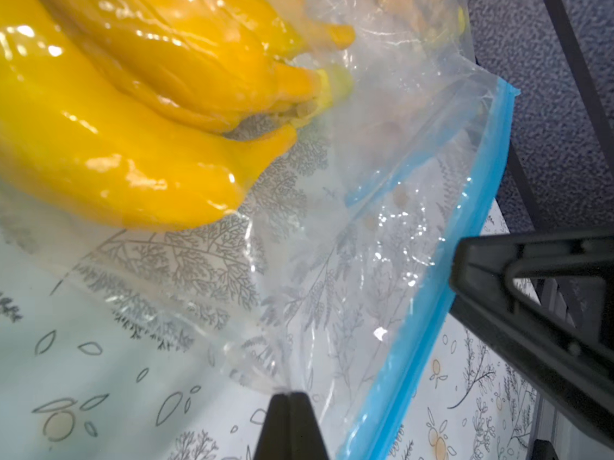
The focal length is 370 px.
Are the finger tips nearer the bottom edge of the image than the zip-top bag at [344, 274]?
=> Yes.
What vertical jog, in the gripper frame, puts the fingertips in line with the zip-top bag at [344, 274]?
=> You'd move 0.033 meters down.
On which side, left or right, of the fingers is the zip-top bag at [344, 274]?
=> Right!
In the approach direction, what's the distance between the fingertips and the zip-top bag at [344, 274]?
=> 0.097 meters more.
